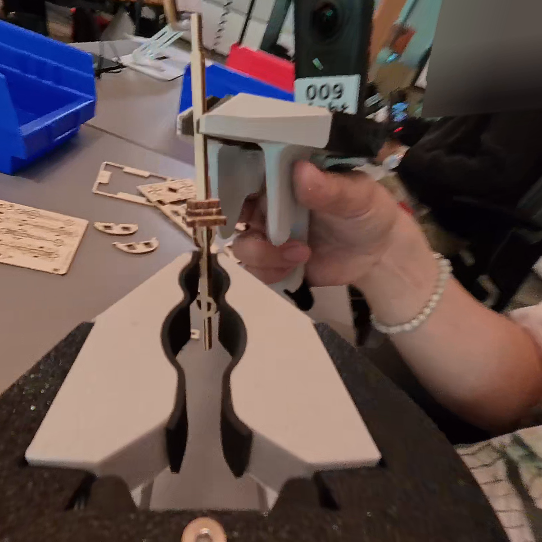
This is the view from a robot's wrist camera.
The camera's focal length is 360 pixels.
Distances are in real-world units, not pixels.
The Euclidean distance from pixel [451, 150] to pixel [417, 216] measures 21.8 cm.
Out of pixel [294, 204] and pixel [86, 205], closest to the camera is pixel [294, 204].
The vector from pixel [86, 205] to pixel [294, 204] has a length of 28.2 cm.
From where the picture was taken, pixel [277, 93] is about 86.1 cm away.
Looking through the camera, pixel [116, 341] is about 8.4 cm away.
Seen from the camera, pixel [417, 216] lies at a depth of 123.4 cm.
